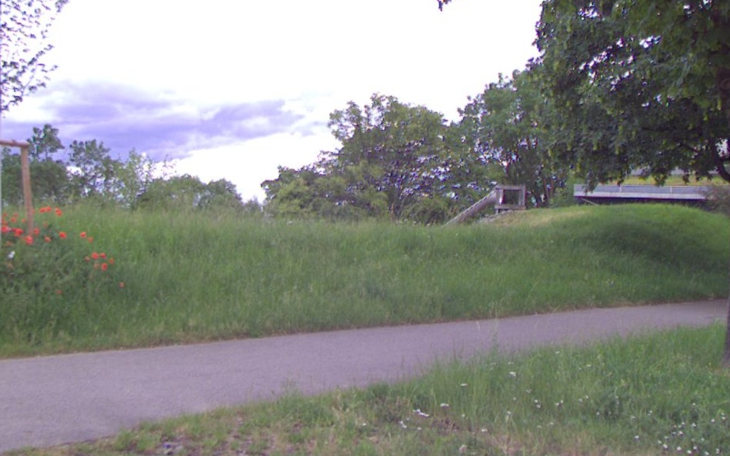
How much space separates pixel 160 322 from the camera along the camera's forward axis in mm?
8913

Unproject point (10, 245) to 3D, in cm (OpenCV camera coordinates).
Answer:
(-416, 20, 931)

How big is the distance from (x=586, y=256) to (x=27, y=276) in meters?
12.9

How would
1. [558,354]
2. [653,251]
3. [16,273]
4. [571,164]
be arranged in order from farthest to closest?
1. [653,251]
2. [571,164]
3. [16,273]
4. [558,354]

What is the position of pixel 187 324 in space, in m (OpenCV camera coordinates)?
(-2.01, 1.05, 9.13)

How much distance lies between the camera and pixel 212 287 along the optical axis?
33.9ft

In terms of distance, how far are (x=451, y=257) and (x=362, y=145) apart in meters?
53.6

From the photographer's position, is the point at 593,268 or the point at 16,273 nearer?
the point at 16,273

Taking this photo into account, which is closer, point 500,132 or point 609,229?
point 609,229

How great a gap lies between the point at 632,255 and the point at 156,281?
13.7 metres

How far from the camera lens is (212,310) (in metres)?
9.62

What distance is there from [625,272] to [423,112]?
5130cm

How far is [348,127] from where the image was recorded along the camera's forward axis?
67396mm

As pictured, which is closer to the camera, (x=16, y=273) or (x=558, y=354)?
(x=558, y=354)

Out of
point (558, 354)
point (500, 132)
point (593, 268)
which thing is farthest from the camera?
point (500, 132)

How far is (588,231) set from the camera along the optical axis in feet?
68.4

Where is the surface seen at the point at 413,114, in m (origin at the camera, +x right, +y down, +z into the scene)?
(3.93, -9.11, 68.66)

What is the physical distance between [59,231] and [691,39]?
24.5ft

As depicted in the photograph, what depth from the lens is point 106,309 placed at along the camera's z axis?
9.00 m

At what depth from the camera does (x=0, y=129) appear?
30.6 ft

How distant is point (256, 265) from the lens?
38.8 feet

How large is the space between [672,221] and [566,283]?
40.8 feet

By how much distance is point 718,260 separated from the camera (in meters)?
22.7
